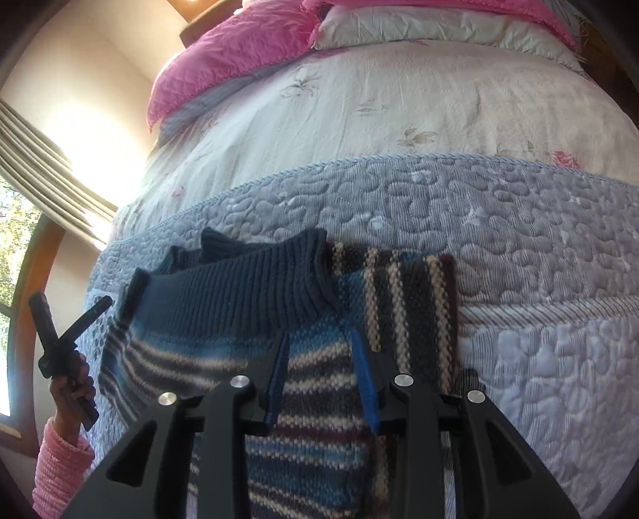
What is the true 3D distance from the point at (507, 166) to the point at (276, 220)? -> Roughly 24.8 cm.
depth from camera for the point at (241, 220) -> Somewhere near 27.7 cm.
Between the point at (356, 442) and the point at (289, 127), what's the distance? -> I'd say 38.6 cm.
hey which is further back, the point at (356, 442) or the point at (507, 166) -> My answer is the point at (507, 166).
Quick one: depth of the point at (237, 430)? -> Around 5.6 cm.
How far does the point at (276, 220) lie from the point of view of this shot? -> I'd estimate 24.9 cm.
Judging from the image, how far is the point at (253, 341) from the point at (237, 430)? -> 13.6 cm
